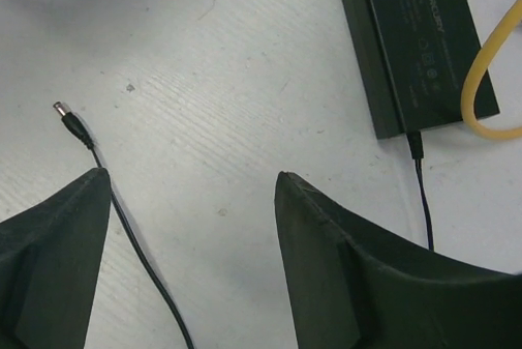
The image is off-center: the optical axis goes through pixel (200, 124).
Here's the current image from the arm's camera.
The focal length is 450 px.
Q: Please report the offset of the black power adapter from the fingertips as a signed x, y, z triple in centimetres along the camera axes x forward, y left, z up.
A: 9.8, -12.3, 6.9
Q: What would the camera-frame (x forward, y left, z up) coordinates of the plug be, in centimetres, if you shifted the origin to the gripper's fingertips?
A: 12.2, 7.8, 2.5
